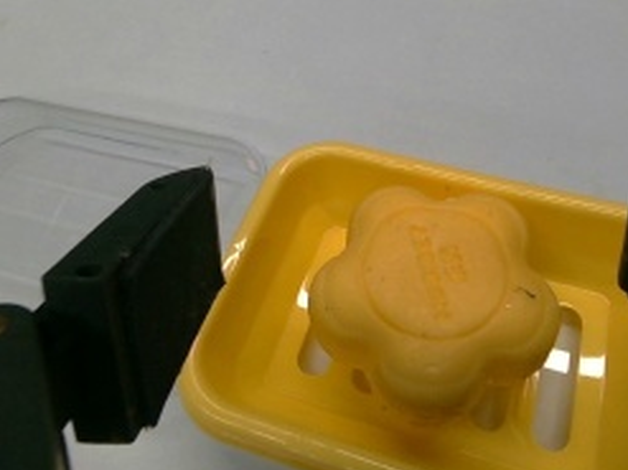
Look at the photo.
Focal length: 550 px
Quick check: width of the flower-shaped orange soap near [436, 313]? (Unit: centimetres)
5.9cm
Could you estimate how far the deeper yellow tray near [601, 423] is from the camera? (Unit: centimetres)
15.2cm
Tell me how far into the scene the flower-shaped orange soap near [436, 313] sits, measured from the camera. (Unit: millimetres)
133mm
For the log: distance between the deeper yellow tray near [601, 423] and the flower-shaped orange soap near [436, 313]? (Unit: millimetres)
63mm
